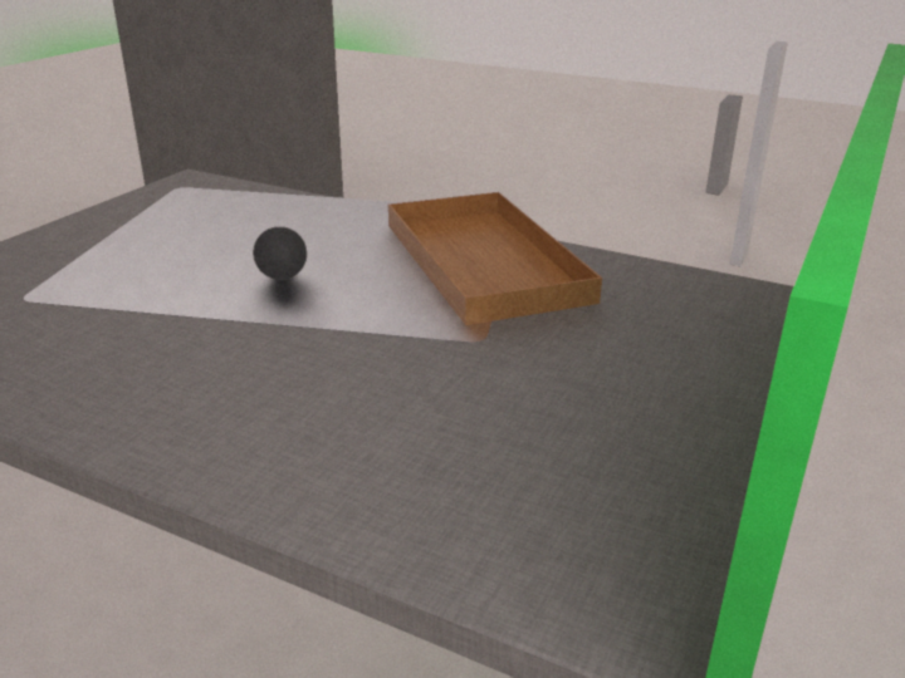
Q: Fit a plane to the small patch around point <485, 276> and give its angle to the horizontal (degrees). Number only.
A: 0
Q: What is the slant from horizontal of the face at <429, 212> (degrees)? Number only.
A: 89
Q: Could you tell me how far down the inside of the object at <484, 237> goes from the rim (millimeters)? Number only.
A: 27
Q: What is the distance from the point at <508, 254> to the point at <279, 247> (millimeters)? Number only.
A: 260
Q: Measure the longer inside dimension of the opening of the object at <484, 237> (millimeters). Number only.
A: 270
